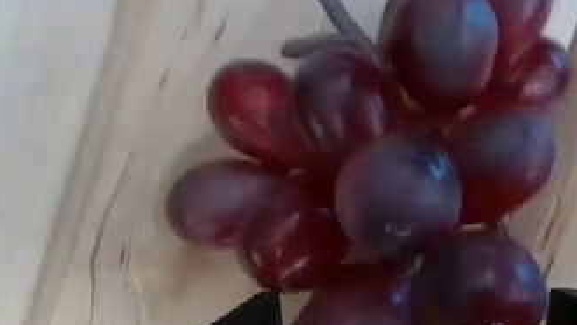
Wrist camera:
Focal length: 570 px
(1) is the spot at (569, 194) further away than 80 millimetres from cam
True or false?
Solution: true
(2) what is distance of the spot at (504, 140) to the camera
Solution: I'd say 93 millimetres.
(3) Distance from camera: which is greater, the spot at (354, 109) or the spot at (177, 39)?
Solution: That would be the spot at (177, 39).
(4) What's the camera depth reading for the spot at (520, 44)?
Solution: Close to 101 millimetres.
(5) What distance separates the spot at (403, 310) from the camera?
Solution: It's about 88 millimetres away.
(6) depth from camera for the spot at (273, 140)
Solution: Somewhere near 106 millimetres.
